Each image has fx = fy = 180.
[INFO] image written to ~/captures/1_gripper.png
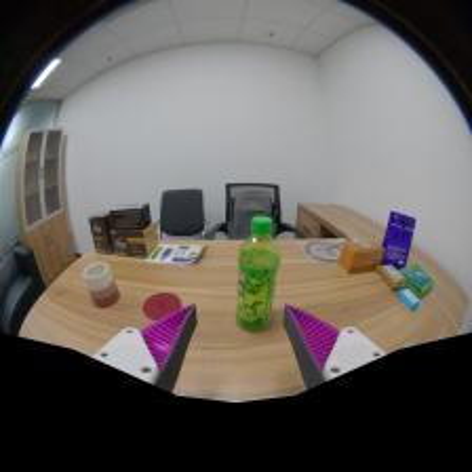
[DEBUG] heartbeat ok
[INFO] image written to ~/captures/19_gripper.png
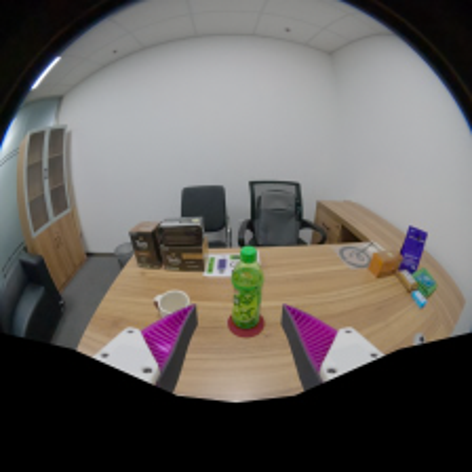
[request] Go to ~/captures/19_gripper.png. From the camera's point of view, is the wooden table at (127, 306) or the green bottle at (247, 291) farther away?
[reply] The wooden table.
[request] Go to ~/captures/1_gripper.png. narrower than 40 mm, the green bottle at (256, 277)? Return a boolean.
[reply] False
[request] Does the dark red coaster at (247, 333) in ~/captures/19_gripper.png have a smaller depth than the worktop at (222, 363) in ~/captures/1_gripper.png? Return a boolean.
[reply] False
